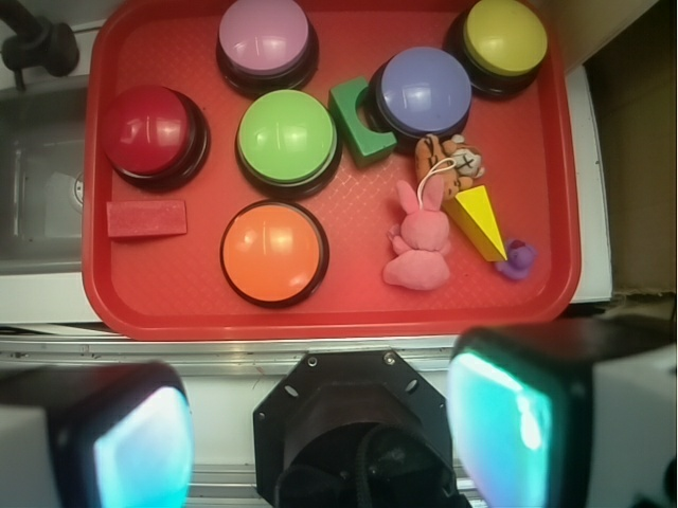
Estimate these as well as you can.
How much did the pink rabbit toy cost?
I can't tell its price from a photo.
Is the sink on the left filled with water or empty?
The part of the sink I can see looks empty.
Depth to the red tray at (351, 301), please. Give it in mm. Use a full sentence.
The red tray at (351, 301) has a depth from the camera of 291 mm.
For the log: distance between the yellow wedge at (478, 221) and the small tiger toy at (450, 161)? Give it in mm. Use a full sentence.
Going straight from the yellow wedge at (478, 221) to the small tiger toy at (450, 161) covers 50 mm.
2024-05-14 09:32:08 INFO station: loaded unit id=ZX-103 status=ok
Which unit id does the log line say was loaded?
The log line gives the unit id as ZX-103.
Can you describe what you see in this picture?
I see a red tray holding several colourful round buttons, a few toy blocks and some small toy animals, next to a sink, with parts of my gripper along the bottom.
